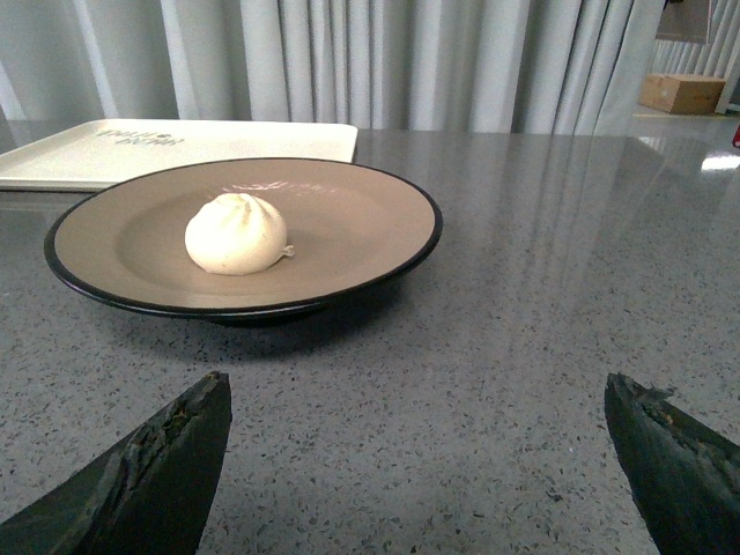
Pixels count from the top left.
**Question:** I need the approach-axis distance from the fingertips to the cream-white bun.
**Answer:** 15.3 cm

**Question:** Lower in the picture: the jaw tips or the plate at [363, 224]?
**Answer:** the jaw tips

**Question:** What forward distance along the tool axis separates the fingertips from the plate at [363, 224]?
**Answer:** 21.5 cm

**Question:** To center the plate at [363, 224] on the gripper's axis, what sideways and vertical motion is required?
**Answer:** 1.3 cm left and 5.3 cm down

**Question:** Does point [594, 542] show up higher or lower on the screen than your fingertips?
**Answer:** lower

